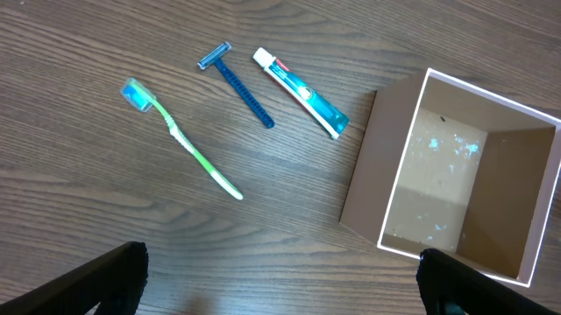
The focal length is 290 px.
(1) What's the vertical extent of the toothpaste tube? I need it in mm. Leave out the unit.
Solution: 22
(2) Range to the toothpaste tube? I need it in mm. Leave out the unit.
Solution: 360
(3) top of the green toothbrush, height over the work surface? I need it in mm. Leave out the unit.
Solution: 16
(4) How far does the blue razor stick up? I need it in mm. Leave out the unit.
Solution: 18
